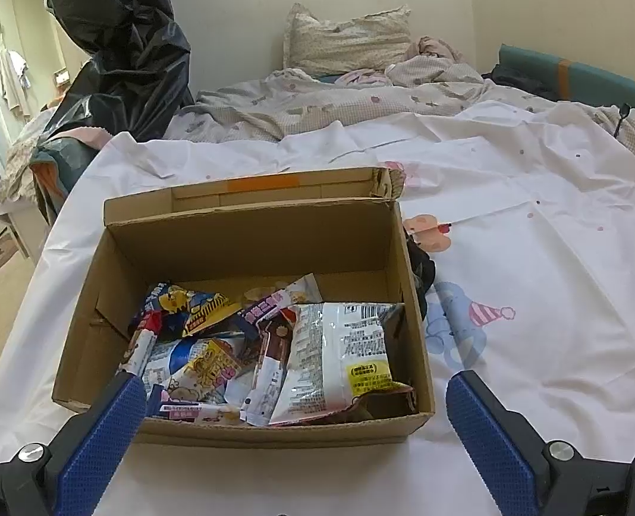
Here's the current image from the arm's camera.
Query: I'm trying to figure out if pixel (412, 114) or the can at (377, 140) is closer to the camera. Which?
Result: I can't spot any can.
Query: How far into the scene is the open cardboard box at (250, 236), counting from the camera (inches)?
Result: roughly 13.3 inches
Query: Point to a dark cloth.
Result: (420, 262)
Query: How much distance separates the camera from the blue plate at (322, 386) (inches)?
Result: I can't tell, because I don't see any blue plate.
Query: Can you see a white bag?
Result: yes
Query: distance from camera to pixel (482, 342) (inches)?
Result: roughly 12.8 inches
